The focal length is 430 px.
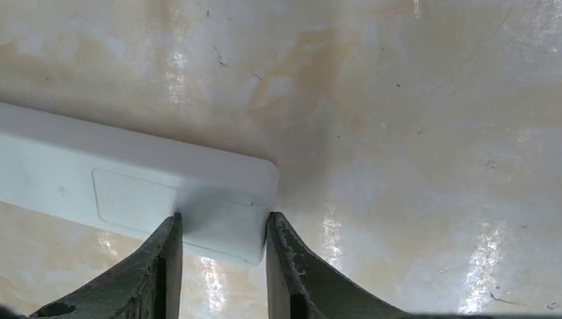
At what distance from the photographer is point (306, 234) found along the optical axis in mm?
163

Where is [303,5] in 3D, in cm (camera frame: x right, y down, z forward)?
(0.6, -4.2, 11.8)

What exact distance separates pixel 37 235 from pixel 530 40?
20.8 centimetres

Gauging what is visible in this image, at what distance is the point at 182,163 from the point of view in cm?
14.0

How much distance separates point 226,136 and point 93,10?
5.8 cm

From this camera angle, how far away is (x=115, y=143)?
0.143 metres

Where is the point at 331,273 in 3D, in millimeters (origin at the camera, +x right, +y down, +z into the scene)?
(11, 24, 95)

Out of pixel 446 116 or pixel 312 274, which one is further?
pixel 446 116

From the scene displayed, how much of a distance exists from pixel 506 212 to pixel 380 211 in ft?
0.123

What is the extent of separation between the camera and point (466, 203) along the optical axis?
142 millimetres

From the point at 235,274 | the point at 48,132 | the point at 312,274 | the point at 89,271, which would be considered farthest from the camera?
the point at 89,271

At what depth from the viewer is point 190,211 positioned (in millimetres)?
142

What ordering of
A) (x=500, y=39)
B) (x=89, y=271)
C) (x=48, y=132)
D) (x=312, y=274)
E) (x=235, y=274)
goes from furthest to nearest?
(x=89, y=271) → (x=235, y=274) → (x=48, y=132) → (x=500, y=39) → (x=312, y=274)

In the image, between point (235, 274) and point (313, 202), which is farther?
point (235, 274)

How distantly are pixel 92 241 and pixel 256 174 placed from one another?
100mm

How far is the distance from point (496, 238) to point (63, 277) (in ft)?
0.641

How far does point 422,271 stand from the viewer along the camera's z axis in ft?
0.530

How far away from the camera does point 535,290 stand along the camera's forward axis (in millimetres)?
156

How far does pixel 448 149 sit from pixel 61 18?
128mm

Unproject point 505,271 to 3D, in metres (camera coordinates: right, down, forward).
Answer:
(0.075, 0.038, 0.154)

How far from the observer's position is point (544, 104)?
0.399ft

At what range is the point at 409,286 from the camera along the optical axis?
0.167m

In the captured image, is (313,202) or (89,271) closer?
(313,202)
